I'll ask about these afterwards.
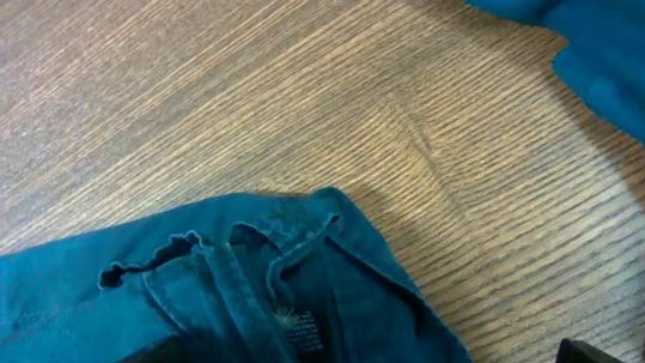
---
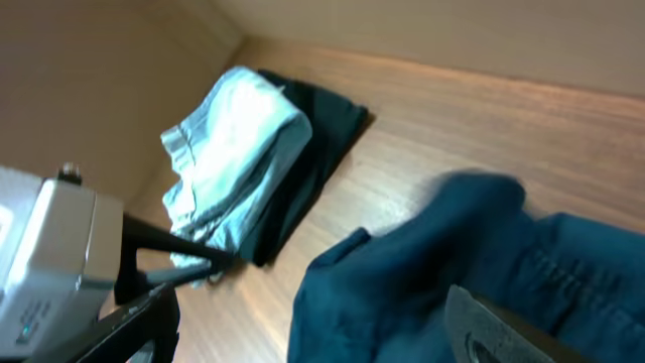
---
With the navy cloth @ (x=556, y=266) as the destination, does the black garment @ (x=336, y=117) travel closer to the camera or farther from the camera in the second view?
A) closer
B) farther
A
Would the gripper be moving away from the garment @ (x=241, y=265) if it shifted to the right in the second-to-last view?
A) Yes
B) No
A
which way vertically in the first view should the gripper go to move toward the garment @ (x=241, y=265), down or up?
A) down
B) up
B
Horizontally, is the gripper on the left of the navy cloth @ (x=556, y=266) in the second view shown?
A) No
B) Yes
B
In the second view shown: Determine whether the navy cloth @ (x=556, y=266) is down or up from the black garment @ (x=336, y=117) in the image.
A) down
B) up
A
